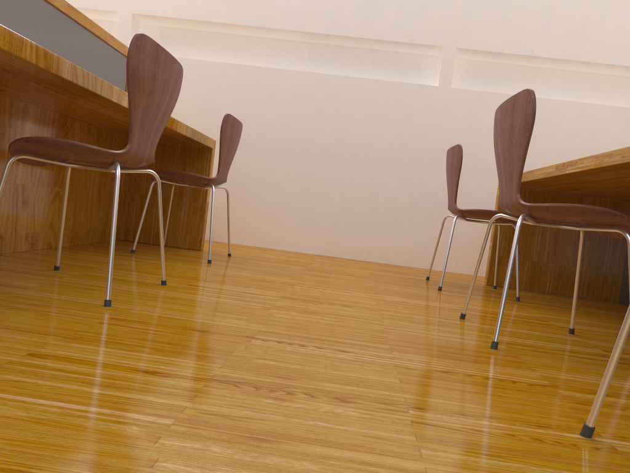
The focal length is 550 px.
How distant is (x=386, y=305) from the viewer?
192cm

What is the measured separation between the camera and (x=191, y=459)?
628 mm

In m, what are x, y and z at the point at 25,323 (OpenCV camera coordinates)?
(-0.59, 0.18, 1.10)

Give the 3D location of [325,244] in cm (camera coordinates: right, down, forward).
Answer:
(7, 5, 369)

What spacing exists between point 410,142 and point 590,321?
1807 millimetres

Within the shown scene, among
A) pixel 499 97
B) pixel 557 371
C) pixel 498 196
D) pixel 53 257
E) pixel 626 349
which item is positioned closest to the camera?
pixel 557 371

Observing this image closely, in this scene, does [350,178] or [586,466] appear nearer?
[586,466]

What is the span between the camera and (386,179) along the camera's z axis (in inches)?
143

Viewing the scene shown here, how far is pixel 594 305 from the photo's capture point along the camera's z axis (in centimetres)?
272

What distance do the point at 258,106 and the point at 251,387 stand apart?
3014 mm

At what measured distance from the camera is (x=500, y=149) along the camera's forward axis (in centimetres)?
164

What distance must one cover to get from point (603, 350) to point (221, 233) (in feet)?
8.61

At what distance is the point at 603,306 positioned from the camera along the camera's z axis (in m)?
2.75

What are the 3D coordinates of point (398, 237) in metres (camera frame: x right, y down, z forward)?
(0.56, 0.01, 3.66)

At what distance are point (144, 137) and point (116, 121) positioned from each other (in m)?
0.81

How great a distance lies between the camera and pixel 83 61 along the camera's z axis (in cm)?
246

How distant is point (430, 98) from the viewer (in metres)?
3.60

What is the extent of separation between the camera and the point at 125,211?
9.81ft

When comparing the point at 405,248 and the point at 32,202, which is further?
the point at 405,248

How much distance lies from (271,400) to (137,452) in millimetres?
259

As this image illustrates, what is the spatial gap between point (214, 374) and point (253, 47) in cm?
336

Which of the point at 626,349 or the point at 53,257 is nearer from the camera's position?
the point at 626,349

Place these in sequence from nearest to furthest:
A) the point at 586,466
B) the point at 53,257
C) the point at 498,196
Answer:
1. the point at 586,466
2. the point at 53,257
3. the point at 498,196
